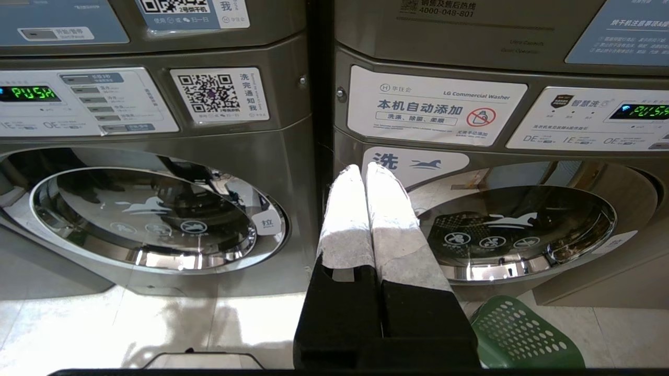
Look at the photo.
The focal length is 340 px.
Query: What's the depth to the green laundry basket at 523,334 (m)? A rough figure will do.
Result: 0.95 m
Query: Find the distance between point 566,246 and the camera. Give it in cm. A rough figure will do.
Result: 73 cm
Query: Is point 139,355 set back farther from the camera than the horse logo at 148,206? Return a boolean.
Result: True
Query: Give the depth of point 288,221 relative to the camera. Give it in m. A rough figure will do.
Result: 0.71 m
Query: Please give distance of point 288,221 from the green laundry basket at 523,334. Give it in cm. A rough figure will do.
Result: 75 cm
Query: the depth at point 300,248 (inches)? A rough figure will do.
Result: 33 in
